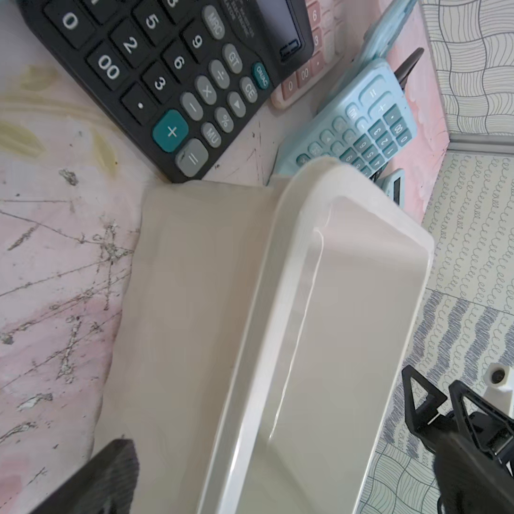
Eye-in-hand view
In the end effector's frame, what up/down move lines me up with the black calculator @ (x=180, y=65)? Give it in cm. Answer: up 10.7 cm
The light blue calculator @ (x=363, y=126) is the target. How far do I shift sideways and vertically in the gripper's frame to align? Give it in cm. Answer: right 7.0 cm; up 7.1 cm
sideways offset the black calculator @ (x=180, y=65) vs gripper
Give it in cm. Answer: left 6.3 cm
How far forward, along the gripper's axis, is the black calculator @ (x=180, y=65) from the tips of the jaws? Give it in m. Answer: around 0.160 m
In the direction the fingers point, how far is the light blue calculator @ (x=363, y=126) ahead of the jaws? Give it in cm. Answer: around 25.4 cm
